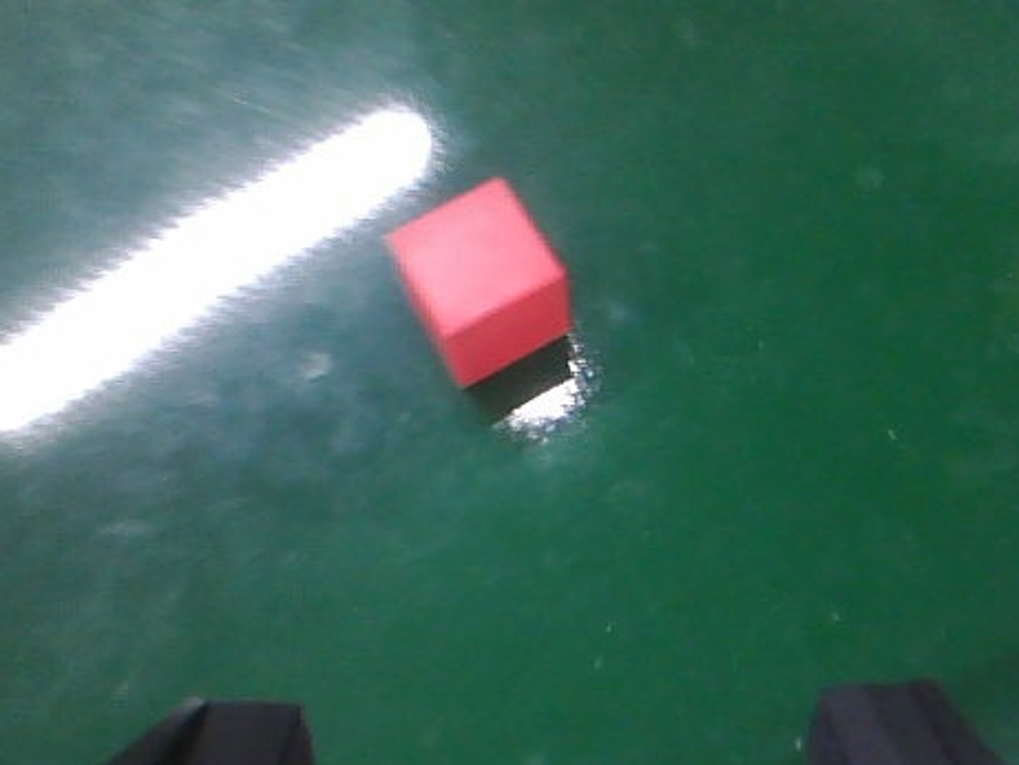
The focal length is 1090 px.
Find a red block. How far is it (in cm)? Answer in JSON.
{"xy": [482, 275], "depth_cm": 28.5}
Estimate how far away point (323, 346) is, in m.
0.318
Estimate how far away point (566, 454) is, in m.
0.305
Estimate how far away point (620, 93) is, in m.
0.339
